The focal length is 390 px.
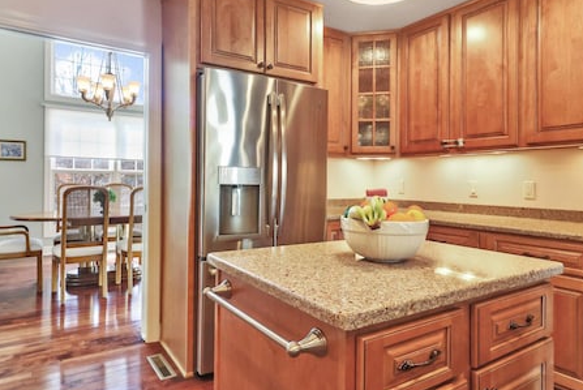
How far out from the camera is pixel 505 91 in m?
2.55

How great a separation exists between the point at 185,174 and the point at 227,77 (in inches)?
24.6

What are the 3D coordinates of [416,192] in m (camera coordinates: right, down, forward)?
(1.12, -0.03, 3.47)

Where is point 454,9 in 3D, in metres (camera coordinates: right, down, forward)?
(1.20, -1.37, 2.82)

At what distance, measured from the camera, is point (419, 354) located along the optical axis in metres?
0.90

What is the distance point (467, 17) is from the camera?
2.75m

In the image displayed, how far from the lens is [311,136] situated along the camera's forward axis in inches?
102

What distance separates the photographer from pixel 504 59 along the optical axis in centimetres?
255

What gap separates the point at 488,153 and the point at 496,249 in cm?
83

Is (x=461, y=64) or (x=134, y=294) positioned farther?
(x=134, y=294)

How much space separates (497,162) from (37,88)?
6037 mm

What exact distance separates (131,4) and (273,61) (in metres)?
1.08

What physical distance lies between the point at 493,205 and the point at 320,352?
2.53m

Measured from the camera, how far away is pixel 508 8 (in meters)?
2.52

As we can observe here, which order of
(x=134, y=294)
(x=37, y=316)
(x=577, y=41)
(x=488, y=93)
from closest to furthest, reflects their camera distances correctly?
(x=577, y=41) → (x=488, y=93) → (x=37, y=316) → (x=134, y=294)

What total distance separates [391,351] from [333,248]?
0.66 meters

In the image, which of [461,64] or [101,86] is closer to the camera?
[461,64]

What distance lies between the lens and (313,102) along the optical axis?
258cm

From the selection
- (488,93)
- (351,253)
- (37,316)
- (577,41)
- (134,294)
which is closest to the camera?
(351,253)

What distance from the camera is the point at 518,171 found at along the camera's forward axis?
9.12 ft

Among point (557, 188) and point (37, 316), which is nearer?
point (557, 188)

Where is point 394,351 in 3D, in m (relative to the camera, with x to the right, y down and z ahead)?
(0.22, 0.34, 0.86)

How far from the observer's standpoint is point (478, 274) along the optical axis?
1.09 m
